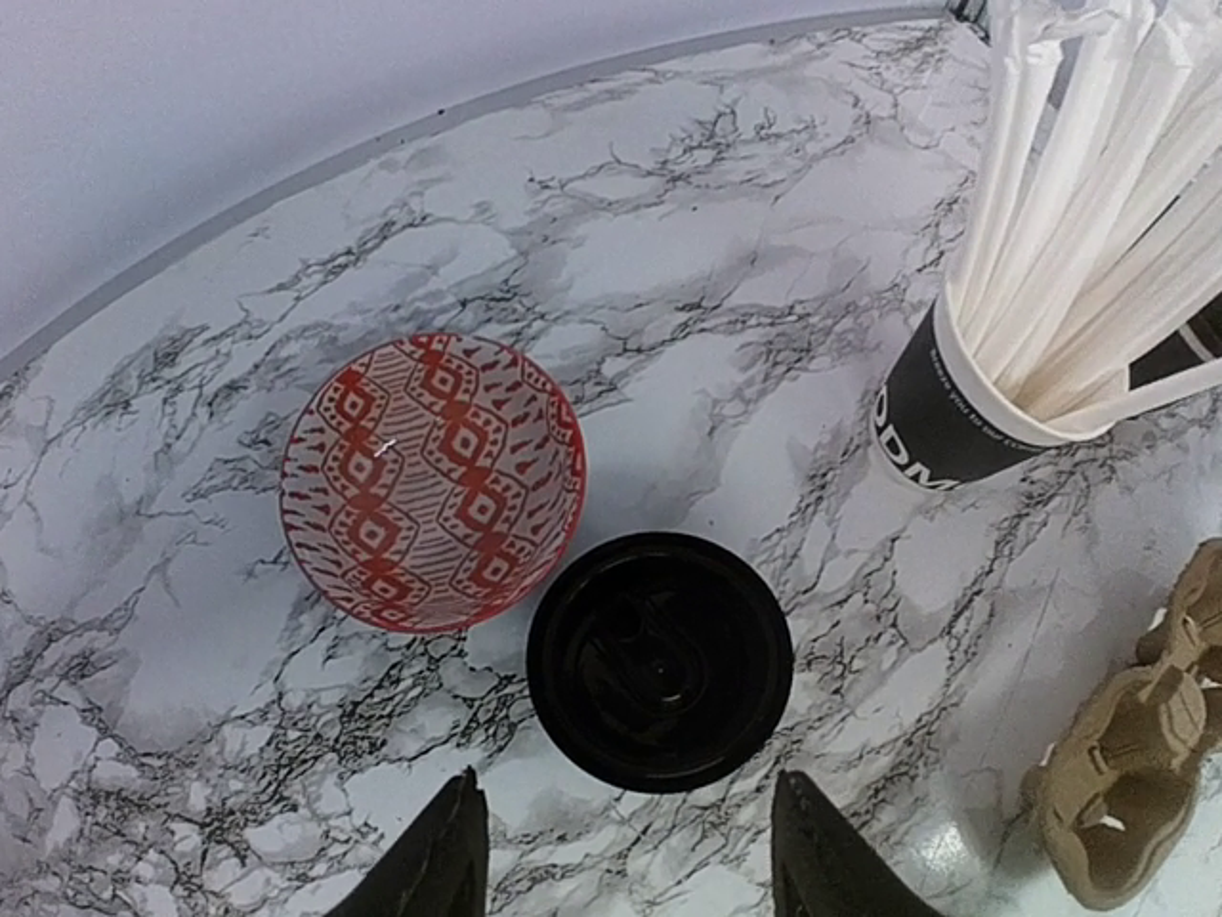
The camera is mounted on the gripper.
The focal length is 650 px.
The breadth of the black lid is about 89 millimetres.
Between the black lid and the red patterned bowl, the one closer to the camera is the black lid.
